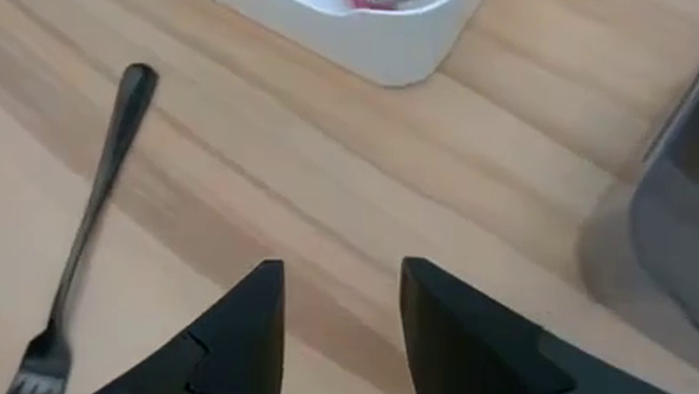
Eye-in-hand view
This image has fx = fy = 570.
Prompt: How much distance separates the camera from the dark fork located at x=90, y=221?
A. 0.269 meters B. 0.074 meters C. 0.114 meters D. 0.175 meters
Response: A.

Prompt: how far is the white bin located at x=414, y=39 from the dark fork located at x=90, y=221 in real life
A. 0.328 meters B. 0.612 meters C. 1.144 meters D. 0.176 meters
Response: D.

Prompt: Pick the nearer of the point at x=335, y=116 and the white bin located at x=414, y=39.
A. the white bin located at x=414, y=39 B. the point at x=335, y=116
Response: A.

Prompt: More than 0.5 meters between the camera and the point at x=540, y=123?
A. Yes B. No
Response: B.

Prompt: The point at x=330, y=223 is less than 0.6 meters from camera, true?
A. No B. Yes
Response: B.

